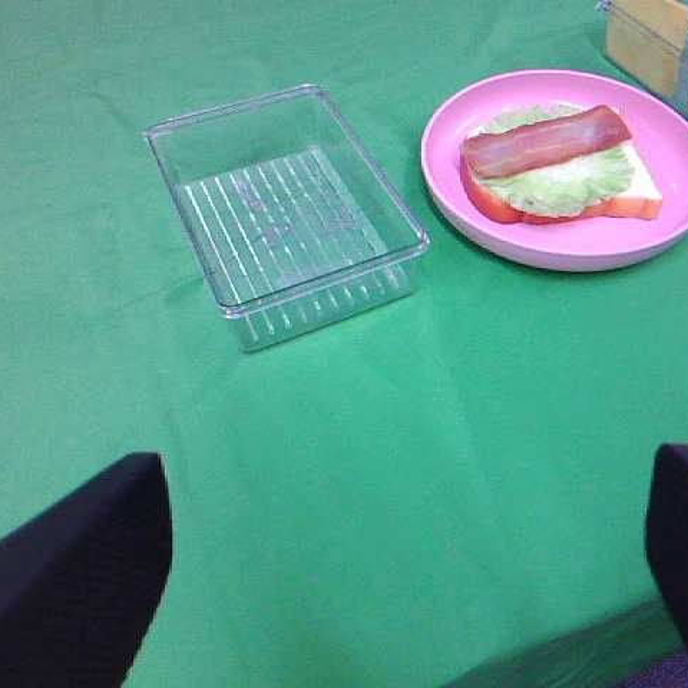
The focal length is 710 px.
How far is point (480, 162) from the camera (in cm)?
51.2
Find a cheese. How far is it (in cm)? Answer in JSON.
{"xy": [641, 25], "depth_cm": 59.7}
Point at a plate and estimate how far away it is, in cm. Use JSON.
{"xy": [670, 144], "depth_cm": 54.6}
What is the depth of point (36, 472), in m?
0.387
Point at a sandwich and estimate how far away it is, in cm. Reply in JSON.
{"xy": [558, 164], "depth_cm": 51.6}
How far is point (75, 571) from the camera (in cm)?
8.9
